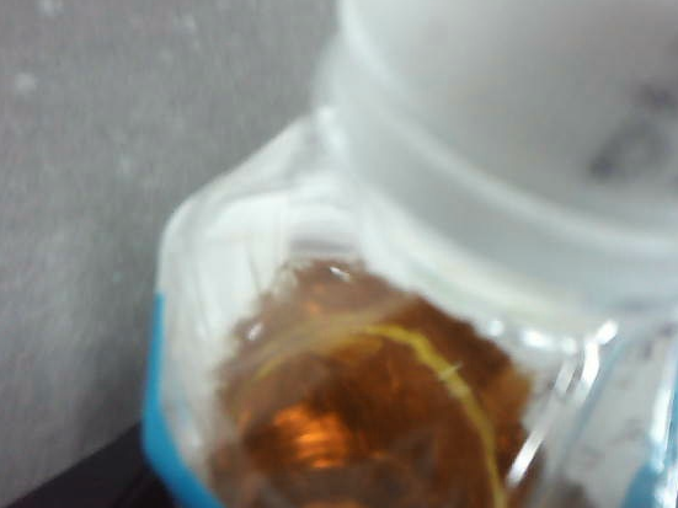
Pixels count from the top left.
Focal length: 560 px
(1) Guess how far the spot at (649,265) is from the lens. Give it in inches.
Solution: The spot at (649,265) sits about 9.4 inches away.
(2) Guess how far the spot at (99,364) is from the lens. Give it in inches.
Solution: The spot at (99,364) sits about 9.2 inches away.
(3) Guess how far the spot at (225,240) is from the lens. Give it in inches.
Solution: The spot at (225,240) sits about 7.4 inches away.
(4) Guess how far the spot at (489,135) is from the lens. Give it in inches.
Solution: The spot at (489,135) sits about 10.7 inches away.
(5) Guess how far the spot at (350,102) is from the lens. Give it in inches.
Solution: The spot at (350,102) sits about 11.6 inches away.
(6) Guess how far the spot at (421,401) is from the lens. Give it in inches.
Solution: The spot at (421,401) sits about 4.6 inches away.
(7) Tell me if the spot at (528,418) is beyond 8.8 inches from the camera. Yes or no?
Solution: No.
